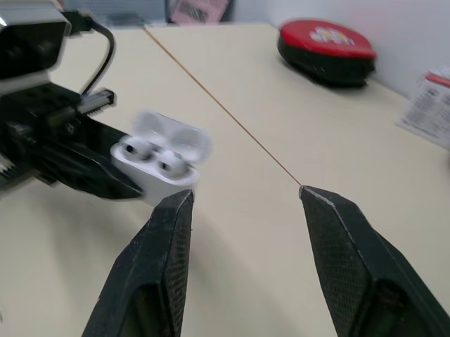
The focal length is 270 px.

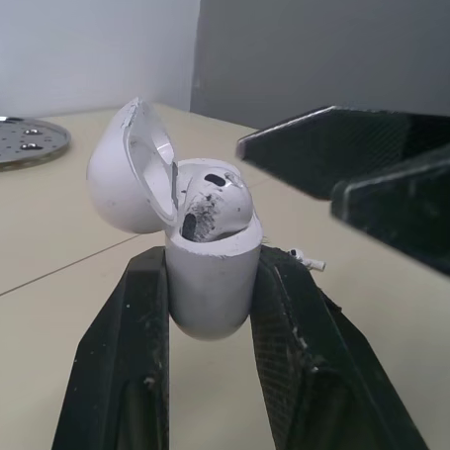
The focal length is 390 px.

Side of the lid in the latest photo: left.
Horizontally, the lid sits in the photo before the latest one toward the right.
